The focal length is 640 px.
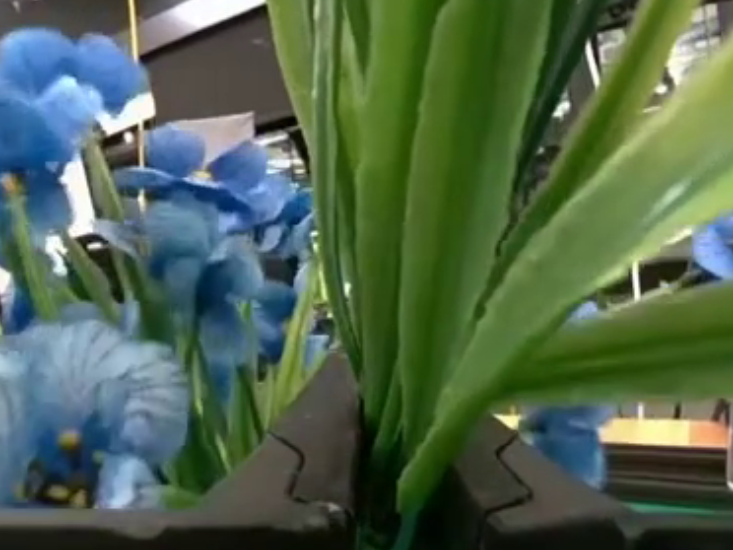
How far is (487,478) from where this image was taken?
6.5cm

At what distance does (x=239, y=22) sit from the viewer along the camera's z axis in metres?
3.435

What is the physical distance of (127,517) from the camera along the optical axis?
0.035m

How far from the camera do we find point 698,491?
1.616 feet

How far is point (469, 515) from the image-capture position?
62mm

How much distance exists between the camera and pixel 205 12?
3494 millimetres

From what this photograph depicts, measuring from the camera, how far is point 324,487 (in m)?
0.061

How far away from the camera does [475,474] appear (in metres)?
0.066

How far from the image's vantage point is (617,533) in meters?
0.038
